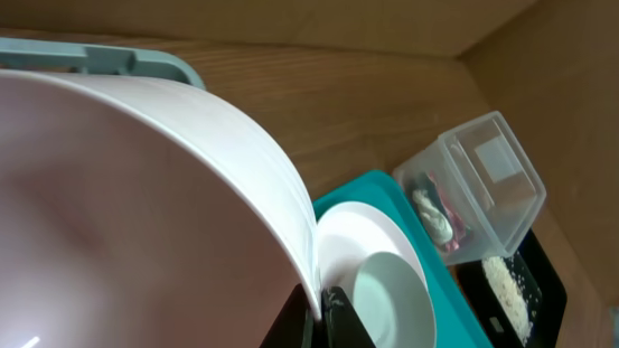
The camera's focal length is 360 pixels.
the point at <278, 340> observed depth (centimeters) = 6.4
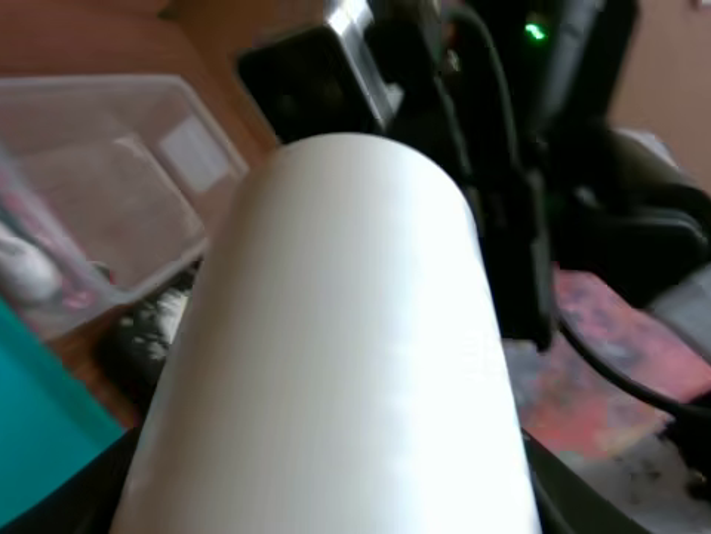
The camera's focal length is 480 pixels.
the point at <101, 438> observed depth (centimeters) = 36.3
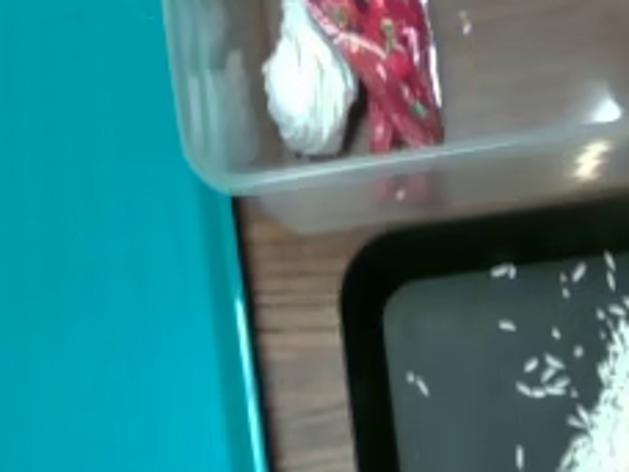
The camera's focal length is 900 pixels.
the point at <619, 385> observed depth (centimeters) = 32.1
